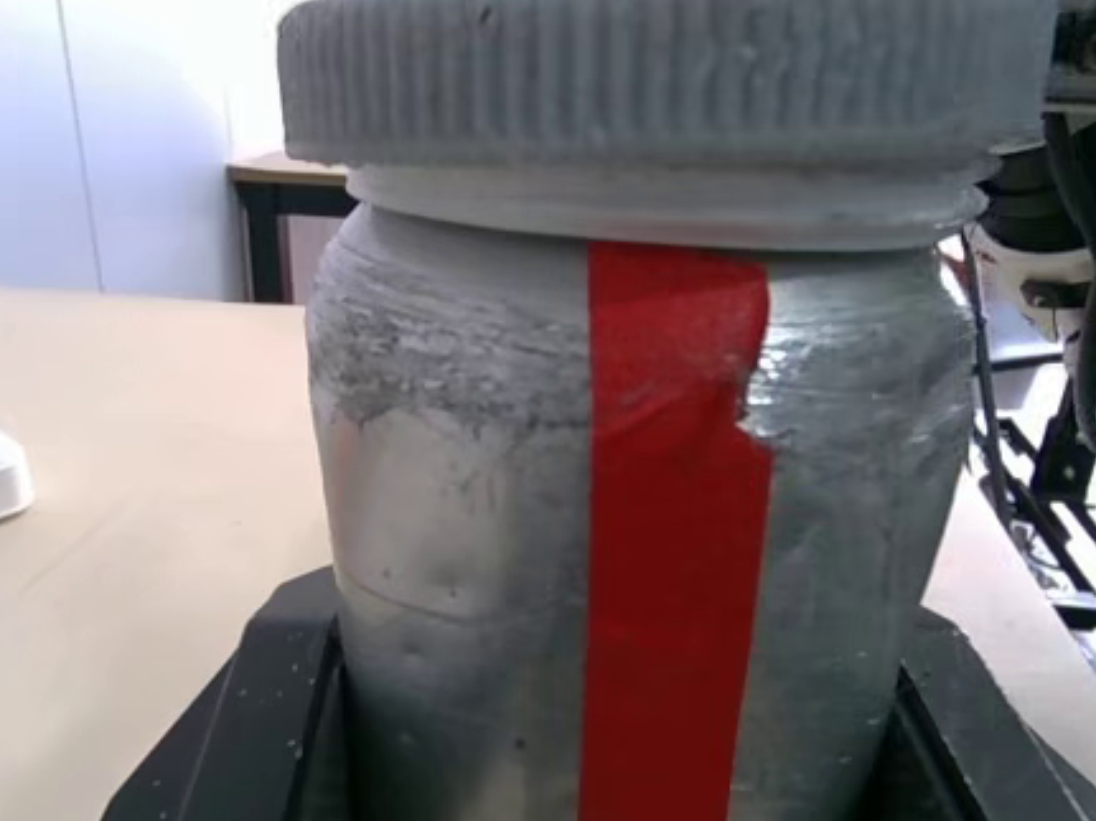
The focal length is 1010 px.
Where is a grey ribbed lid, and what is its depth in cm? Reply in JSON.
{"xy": [939, 41], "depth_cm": 5.4}
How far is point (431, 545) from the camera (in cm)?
6.2
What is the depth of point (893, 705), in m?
0.069
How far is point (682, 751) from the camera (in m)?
0.062
